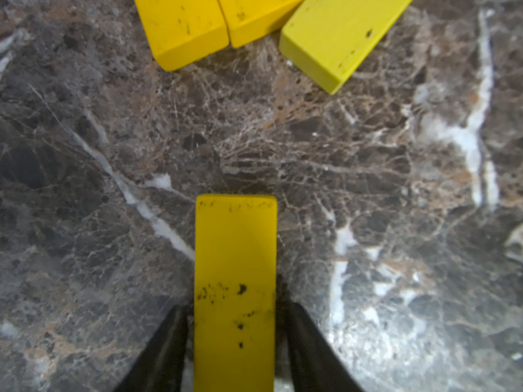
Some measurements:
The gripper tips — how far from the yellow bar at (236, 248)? Distance is 29 mm.
